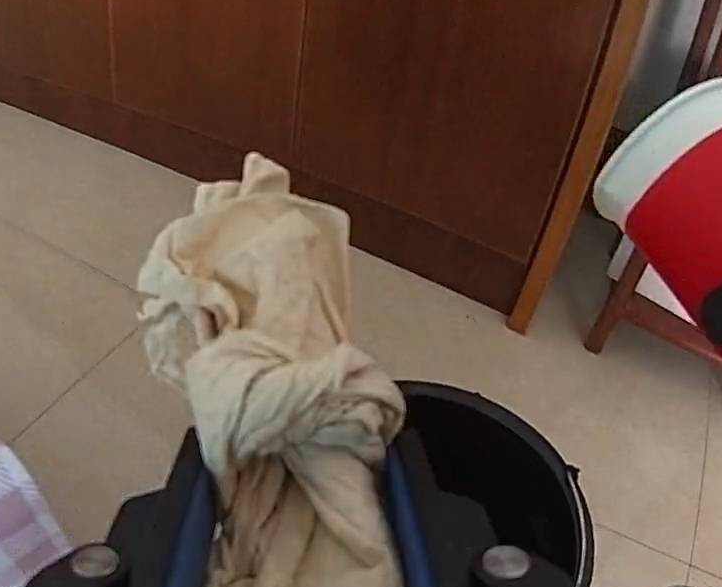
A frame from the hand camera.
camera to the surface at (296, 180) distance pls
Roughly 941mm.
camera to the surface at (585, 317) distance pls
Roughly 945mm.
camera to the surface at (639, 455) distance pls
Roughly 754mm.
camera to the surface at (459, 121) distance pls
Roughly 759mm.
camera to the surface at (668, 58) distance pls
Roughly 955mm.
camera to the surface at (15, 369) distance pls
Roughly 694mm.
